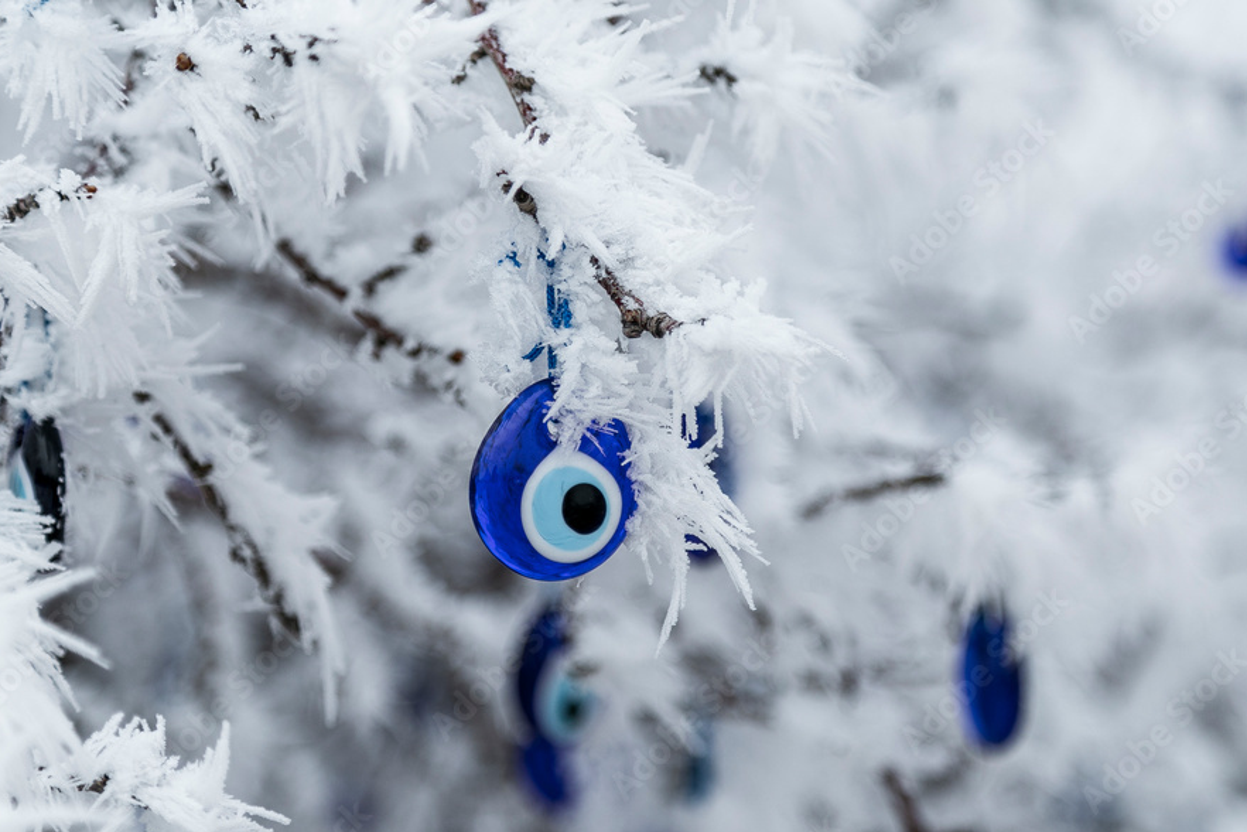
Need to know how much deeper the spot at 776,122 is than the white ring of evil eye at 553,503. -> 13.6cm.
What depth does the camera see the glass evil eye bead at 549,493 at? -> 27.9cm.
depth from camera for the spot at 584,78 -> 29.1cm.
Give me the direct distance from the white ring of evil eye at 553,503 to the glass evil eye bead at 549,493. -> 0.3cm.
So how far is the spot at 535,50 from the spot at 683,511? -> 13.3cm.
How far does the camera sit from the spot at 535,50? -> 30.0cm.
